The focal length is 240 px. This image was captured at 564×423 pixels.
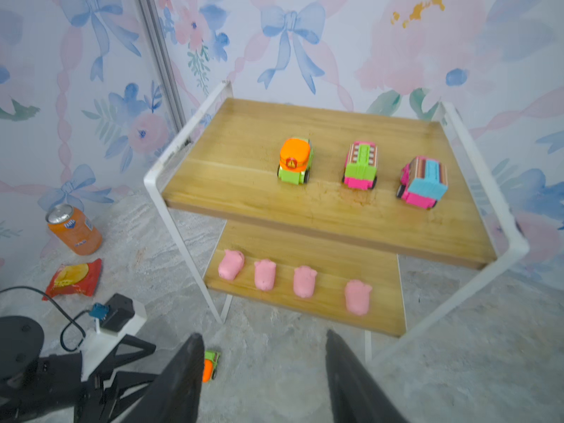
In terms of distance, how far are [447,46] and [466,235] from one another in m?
0.36

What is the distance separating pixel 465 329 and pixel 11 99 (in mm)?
994

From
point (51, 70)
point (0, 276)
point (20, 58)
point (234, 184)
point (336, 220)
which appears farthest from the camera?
point (0, 276)

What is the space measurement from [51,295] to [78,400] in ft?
1.02

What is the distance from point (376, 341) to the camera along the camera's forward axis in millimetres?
469

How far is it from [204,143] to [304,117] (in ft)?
0.44

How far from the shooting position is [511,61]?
1.283 feet

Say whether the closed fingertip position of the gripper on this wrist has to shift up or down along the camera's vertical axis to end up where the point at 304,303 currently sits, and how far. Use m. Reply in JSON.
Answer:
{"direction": "down", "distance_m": 0.072}

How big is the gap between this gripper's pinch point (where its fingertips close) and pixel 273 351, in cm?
40.1

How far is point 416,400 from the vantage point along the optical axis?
0.41 m

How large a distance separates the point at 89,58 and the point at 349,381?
2.511 feet

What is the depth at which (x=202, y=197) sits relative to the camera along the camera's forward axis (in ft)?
0.72

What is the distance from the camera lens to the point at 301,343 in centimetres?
45.6

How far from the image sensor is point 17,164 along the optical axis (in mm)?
468

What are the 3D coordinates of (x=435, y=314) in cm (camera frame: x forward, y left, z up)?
(25.3, -15.5, -9.8)

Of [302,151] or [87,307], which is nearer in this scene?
[302,151]

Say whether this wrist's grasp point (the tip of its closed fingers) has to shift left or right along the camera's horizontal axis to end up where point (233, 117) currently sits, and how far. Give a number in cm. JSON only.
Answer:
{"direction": "left", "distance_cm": 5.7}

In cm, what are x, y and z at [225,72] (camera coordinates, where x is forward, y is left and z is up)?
(63.0, 15.6, 35.2)

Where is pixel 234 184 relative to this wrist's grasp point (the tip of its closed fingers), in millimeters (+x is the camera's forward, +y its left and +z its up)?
(139, 40, 75)

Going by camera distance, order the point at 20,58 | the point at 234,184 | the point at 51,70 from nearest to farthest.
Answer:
the point at 234,184 < the point at 20,58 < the point at 51,70

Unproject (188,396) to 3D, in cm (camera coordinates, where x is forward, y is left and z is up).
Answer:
(6.1, 2.5, -4.6)

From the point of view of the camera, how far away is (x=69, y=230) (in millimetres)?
471

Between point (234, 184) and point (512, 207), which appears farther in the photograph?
point (512, 207)

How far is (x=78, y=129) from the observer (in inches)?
21.84

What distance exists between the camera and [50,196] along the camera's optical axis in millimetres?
547

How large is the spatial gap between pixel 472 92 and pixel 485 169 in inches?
11.93

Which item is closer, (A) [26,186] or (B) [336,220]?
(B) [336,220]
